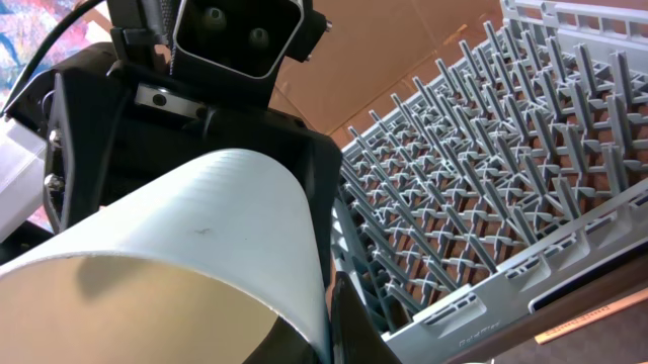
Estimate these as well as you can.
In this photo, of the spot at pixel 454,310 and the spot at pixel 508,15, the more distant one is the spot at pixel 508,15.
The vector from the spot at pixel 454,310 to the spot at pixel 613,271 has a length of 16.2 cm.
From the camera, the spot at pixel 613,271 is more distant than the spot at pixel 178,106 by 17.9 cm.
The picture puts the spot at pixel 437,307 at a depth of 32.4 cm.
The spot at pixel 178,106 and the spot at pixel 24,210 sit about 20.2 cm from each other.
Depth-wise, of the spot at pixel 46,22 and the spot at pixel 24,210, the nearer is the spot at pixel 24,210.
The estimated distance from the spot at pixel 437,307 to the spot at pixel 46,22 is 93.6 cm.
